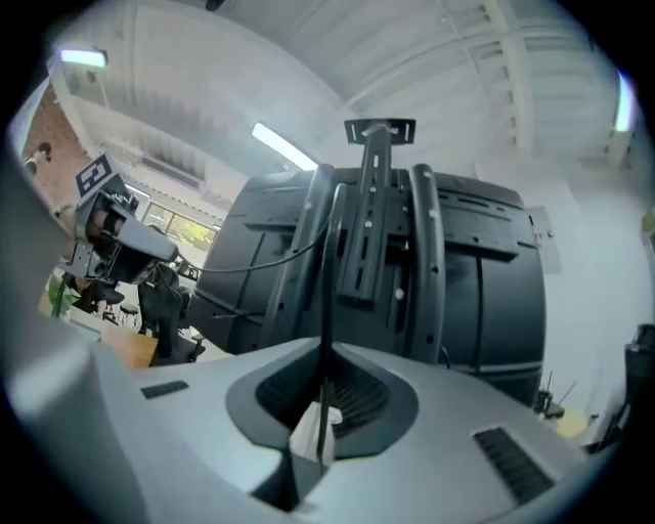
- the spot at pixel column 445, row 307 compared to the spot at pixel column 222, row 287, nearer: the spot at pixel column 445, row 307
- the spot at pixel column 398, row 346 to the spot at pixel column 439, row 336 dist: 10.4 cm
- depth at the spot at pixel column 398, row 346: 25.2 cm
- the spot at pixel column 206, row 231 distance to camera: 413.9 cm
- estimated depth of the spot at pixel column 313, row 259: 26.9 cm
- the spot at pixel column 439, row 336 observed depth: 16.8 cm
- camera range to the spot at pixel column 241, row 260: 46.5 cm
